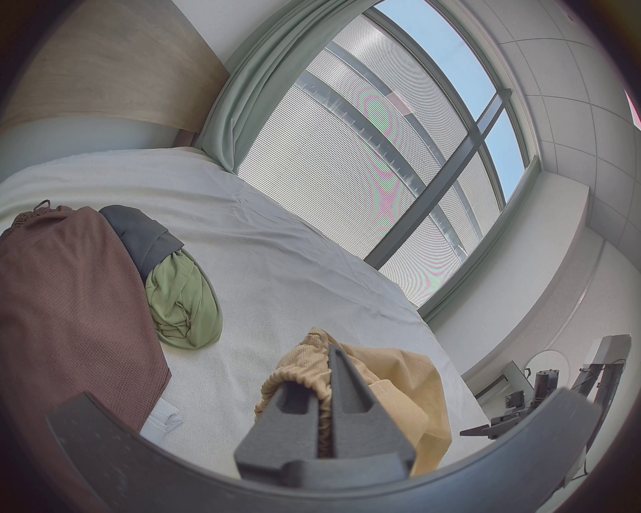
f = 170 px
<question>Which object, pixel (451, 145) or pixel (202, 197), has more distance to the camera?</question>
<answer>pixel (451, 145)</answer>
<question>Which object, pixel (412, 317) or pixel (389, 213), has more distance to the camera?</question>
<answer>pixel (389, 213)</answer>
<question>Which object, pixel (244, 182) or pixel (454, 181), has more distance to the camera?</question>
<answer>pixel (454, 181)</answer>
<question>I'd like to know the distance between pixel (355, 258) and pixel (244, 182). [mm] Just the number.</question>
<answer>901</answer>
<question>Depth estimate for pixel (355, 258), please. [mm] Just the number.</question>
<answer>1266</answer>
